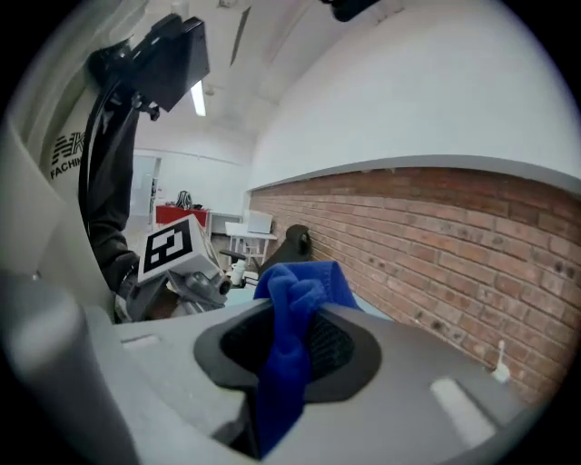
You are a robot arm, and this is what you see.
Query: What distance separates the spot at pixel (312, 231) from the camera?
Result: 44 inches
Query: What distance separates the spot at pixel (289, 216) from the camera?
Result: 60 inches
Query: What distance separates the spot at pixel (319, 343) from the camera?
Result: 3 inches
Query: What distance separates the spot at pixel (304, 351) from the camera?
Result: 3 inches
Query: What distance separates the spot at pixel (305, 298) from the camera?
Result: 4 inches
